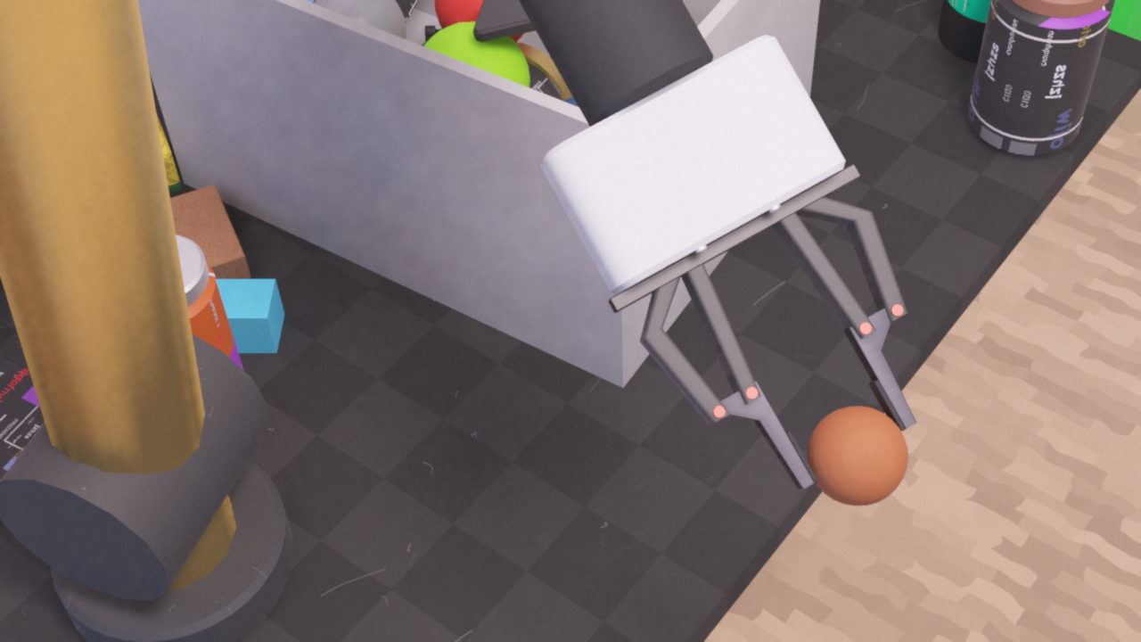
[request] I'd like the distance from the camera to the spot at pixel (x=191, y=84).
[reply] 41.7 in
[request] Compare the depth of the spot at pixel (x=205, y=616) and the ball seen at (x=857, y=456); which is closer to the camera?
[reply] the ball seen at (x=857, y=456)
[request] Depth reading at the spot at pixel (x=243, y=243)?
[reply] 43.9 in
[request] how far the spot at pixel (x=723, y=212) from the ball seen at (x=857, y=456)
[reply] 4.2 in
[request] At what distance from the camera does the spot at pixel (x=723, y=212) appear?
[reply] 24.1 in
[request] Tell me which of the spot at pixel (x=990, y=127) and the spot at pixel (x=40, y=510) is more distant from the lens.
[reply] the spot at pixel (x=990, y=127)
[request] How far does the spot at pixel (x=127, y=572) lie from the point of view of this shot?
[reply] 32.6 in
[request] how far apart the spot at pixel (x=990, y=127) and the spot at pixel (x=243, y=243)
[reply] 21.5 in
